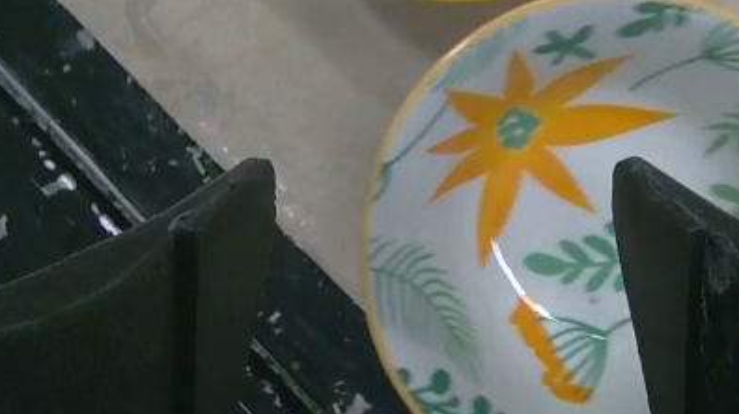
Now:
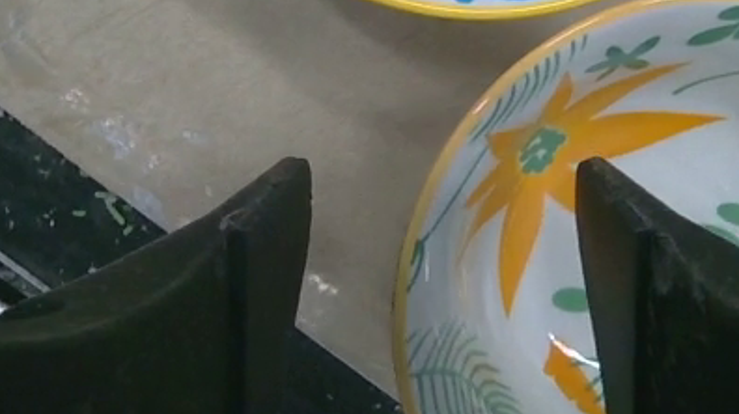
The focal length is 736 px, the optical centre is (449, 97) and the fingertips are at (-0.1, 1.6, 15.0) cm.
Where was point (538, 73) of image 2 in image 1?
[487, 46]
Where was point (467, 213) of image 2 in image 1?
[439, 163]
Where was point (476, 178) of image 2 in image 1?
[444, 129]
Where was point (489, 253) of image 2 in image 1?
[469, 211]
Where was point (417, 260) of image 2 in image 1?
[383, 178]
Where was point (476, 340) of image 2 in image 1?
[445, 274]
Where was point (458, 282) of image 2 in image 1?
[431, 221]
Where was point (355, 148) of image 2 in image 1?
[377, 121]
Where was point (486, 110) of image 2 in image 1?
[443, 69]
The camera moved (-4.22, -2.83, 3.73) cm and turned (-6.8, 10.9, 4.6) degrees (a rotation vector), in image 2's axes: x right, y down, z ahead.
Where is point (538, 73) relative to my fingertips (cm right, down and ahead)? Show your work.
Match in image 1: (487, 46)
Lens distortion: small
Without the rotation = (487, 46) rotated by (6.8, -10.9, -4.6) degrees = (338, -41)
Shift in x = 338 − 538 = -200 px
Pixels from centre = 338 − 449 = -111 px
Depth = (focal length × move right − pixels from centre × move ahead) ÷ shift = (736 × (-4.22) − (-111) × 3.73) ÷ (-200) = (-3105.92 − (-414.03)) ÷ (-200) = -2691.89 ÷ (-200) = 13.5 cm
Right of the camera = (x − centre x) × depth ÷ focal length = (538 − 449) × 13.5 ÷ 736 = 1.6 cm
Down from the camera = (y − centre y) × depth ÷ focal length = (73 − 97) × 13.5 ÷ 736 = -0.4 cm
Offset = (right, down, depth) − fingertips = (1.6, -0.4, 13.5) − (-0.1, 1.6, 15.0) = (1.7, -2.0, -1.5) cm
Between the fingers? no
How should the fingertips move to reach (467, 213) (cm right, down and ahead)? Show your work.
Match in image 1: (439, 163)
Lens distortion: small
Without the rotation = (439, 163) rotated by (6.8, -10.9, -4.6) degrees = (299, 82)
Shift in x = 299 − 467 = -168 px
Pixels from centre = 299 − 449 = -150 px
Depth = (focal length × move right − pixels from centre × move ahead) ÷ shift = (736 × (-4.22) − (-150) × 3.73) ÷ (-168) = (-3105.92 − (-559.5)) ÷ (-168) = -2546.42 ÷ (-168) = 15.2 cm
Right of the camera = (x − centre x) × depth ÷ focal length = (467 − 449) × 15.2 ÷ 736 = 0.4 cm
Down from the camera = (y − centre y) × depth ÷ focal length = (213 − 97) × 15.2 ÷ 736 = 2.4 cm
Offset = (right, down, depth) − fingertips = (0.4, 2.4, 15.2) − (-0.1, 1.6, 15.0) = (0.5, 0.8, 0.2) cm
Between the fingers? yes
